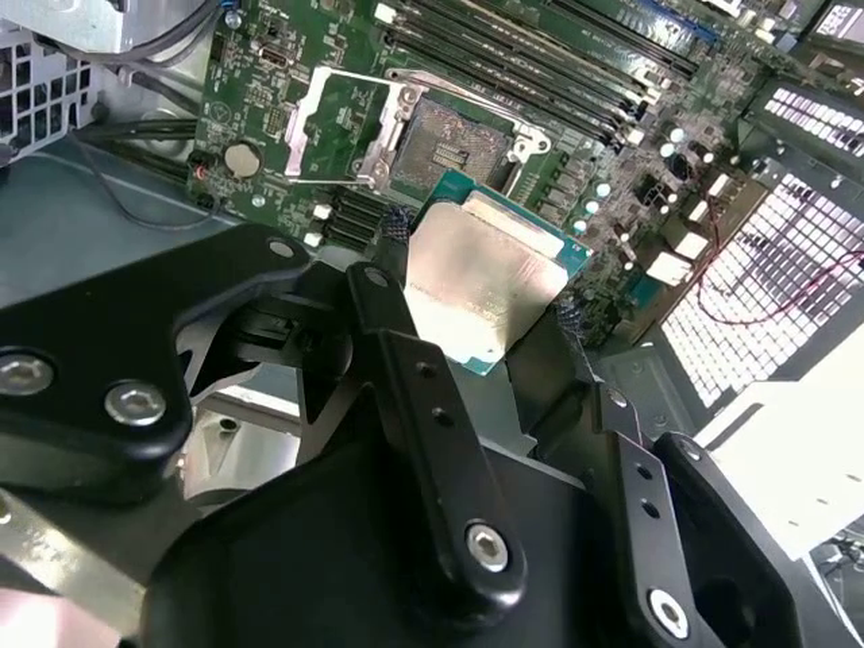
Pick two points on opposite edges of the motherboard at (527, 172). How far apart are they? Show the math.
Real size ≈ 32.0 cm
Edge pixels: (191, 172), (737, 172)
Size in pixels = 737 - 191 = 546 px
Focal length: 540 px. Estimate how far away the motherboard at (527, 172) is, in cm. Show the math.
Depth = focal length × real size / size in pixels = 540 × 32.0 / 546 = 31.6 cm
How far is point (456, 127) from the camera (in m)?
0.31
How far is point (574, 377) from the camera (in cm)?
12.6
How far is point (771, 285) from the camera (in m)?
0.27
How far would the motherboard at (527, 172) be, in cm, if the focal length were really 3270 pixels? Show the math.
Depth = focal length × real size / size in pixels = 3270 × 32.0 / 546 = 191.6 cm
